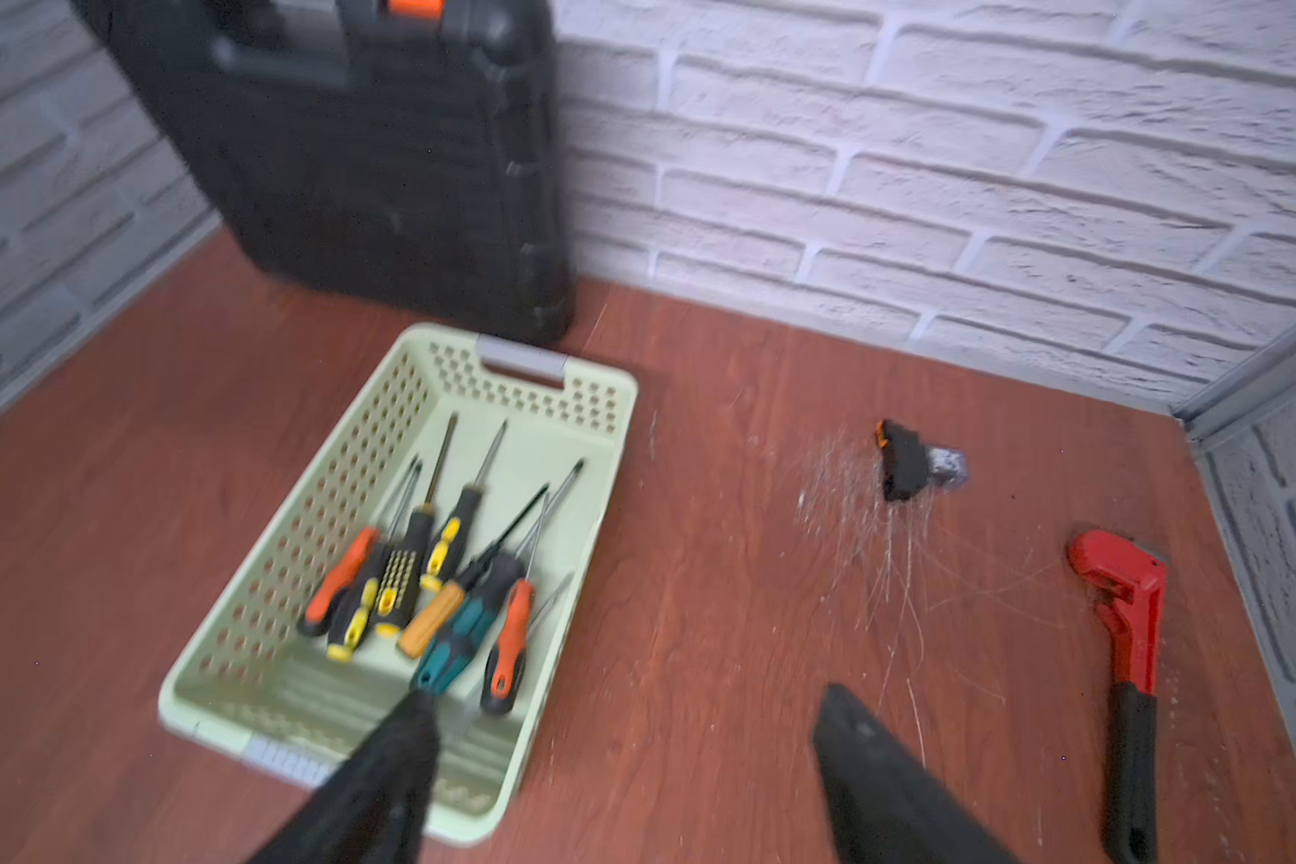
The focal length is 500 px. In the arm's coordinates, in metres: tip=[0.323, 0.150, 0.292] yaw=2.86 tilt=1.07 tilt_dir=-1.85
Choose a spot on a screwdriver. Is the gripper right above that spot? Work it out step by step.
Screwdriver: pixel (399, 594)
Spot straight below the gripper: (629, 772)
Error right in the image: about -0.171 m
Error up in the image: about 0.106 m
Image right, in the arm's axes = (cos(yaw), sin(yaw)) = (cos(2.86), sin(2.86)) = (-0.961, 0.278)
Image up, in the arm's axes = (-sin(yaw), cos(yaw)) = (-0.278, -0.961)
Move = error right * image right + error up * image up = -0.171 * (-0.961, 0.278) + 0.106 * (-0.278, -0.961) = (0.135, -0.149) m
Goal = tip + move = (0.323, 0.150) + (0.135, -0.149) = (0.458, 0.001) m
Length of the move = sqrt(0.135^2 + (-0.149)^2) = 0.201 m
Lined up (within 0.02 m)? 0.201 >= 0.02, so no
